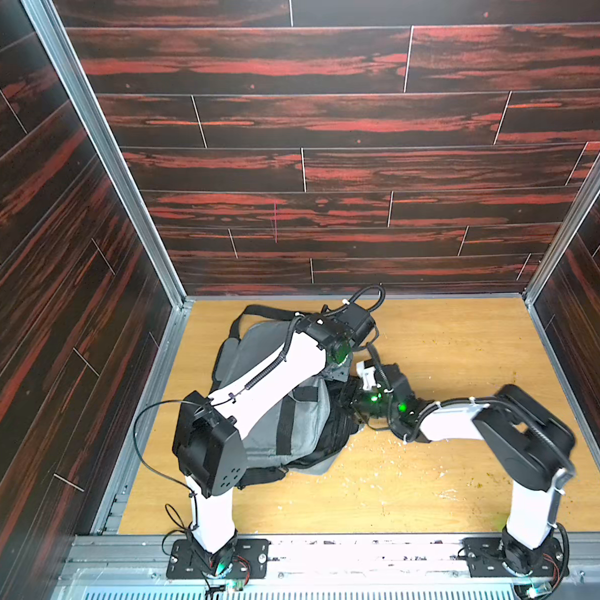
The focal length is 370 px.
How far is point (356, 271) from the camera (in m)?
1.164
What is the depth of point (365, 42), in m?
0.701
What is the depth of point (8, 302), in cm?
61.9
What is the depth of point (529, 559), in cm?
64.5
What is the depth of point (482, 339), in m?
1.120
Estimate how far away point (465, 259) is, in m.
1.135
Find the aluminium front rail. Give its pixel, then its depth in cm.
(369, 567), 73.9 cm
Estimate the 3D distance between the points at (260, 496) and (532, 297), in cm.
105.3
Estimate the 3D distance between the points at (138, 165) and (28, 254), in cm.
37.7
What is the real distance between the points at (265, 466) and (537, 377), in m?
0.778
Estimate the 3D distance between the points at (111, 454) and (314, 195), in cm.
82.7
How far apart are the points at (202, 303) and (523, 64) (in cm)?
105.4
